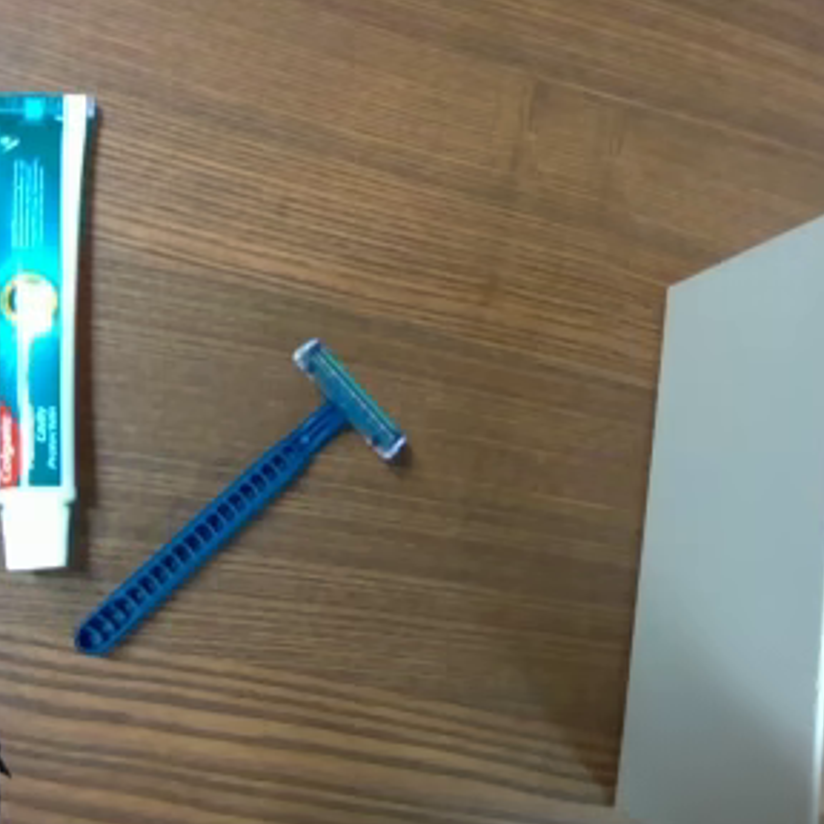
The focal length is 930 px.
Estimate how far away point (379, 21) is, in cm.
32.2
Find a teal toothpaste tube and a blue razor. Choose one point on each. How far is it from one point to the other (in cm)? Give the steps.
Teal toothpaste tube: pixel (30, 121), depth ~ 27.8 cm
Blue razor: pixel (347, 407), depth ~ 29.0 cm
Offset across the image ~ 12.8 cm
Depth offset = 29.0 - 27.8 = 1.2 cm
Straight-line distance = sqrt(offset across the image**2 + depth offset**2) = sqrt(12.8**2 + 1.2**2) = 12.9 cm
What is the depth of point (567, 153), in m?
0.337
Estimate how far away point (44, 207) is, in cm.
27.1
